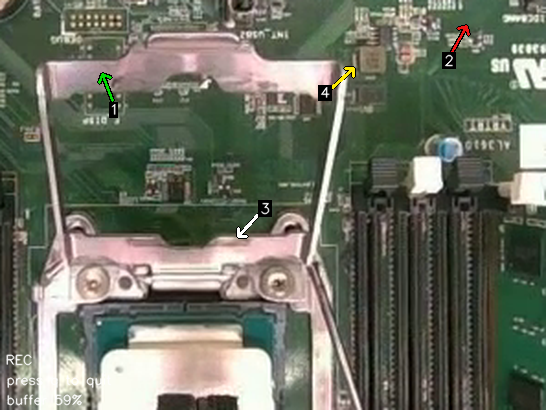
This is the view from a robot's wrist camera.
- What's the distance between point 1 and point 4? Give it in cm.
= 6.5
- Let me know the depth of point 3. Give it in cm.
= 18.6
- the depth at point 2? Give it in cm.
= 19.7
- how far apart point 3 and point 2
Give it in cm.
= 8.1
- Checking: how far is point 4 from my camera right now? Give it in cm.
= 19.3
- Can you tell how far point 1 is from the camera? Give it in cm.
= 17.8
